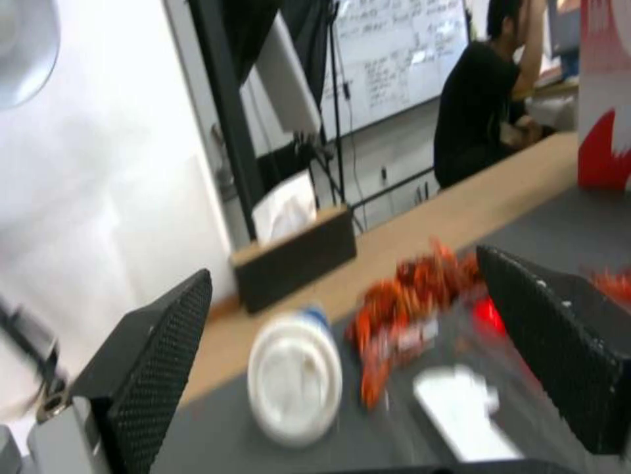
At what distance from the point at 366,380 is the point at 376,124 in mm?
2514

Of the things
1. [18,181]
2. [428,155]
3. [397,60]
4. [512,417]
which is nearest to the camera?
[512,417]

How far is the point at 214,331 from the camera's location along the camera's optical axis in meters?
0.568

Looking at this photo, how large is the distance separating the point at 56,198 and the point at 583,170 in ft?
2.944

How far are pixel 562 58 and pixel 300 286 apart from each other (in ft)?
4.749

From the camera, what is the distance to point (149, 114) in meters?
0.558

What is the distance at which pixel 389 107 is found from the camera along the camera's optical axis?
8.613 ft

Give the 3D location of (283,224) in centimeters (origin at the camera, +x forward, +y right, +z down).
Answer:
(61.3, -5.9, -2.2)

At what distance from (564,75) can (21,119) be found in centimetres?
178.8

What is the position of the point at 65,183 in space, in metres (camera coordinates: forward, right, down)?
(0.542, -0.425, -0.073)

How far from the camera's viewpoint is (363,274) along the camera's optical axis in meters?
0.559

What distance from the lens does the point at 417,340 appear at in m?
0.333

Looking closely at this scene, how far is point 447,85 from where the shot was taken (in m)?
1.789

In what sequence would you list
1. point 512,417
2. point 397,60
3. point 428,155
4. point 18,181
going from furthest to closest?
point 428,155 > point 397,60 > point 18,181 > point 512,417

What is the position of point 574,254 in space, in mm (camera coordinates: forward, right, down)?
(395, 322, 13)

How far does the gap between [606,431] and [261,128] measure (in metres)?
2.734

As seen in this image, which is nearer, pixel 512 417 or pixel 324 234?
pixel 512 417

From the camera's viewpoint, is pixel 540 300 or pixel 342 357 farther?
pixel 342 357

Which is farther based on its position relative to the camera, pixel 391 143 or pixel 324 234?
pixel 391 143

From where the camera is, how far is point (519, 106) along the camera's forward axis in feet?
5.078

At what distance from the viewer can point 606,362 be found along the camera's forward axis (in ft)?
0.219

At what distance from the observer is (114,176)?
0.558m

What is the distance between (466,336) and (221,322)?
423mm
